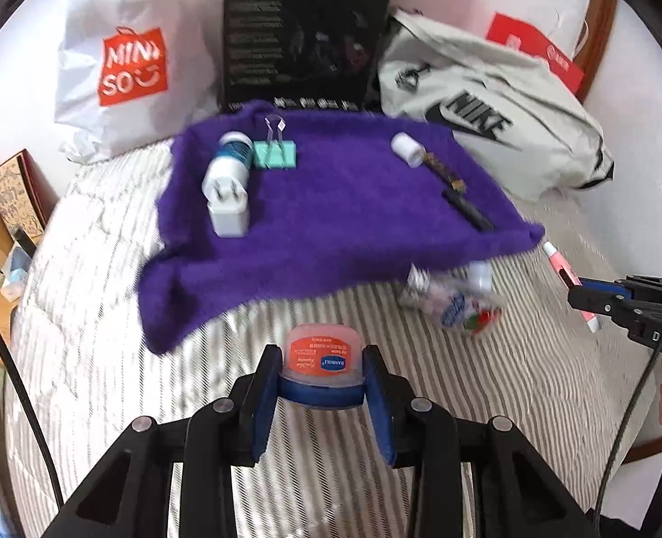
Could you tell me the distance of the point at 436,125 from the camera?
0.329 m

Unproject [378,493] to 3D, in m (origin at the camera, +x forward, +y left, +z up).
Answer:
(0.125, -0.031, -0.135)

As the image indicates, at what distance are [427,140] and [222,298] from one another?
324 millimetres

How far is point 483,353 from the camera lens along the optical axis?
19.2cm

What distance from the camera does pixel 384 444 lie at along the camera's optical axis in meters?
0.071

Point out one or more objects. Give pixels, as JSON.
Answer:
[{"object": "white Miniso bag", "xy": [118, 74]}]

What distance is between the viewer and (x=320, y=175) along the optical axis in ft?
0.892

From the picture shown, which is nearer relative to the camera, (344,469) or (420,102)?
(344,469)

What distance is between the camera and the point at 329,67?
0.311 metres

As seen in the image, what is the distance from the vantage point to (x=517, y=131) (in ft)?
0.914

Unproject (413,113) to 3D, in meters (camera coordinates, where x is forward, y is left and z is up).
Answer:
(0.350, -0.123, 0.230)

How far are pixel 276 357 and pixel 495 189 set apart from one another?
0.299 m

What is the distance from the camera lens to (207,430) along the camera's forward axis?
0.060m

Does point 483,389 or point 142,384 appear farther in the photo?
point 483,389

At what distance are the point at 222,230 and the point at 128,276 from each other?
0.091m

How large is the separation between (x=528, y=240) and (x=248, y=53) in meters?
0.399

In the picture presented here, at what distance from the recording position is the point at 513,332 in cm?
20.8

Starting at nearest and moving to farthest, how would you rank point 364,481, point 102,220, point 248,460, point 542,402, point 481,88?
point 248,460 < point 364,481 < point 542,402 < point 102,220 < point 481,88
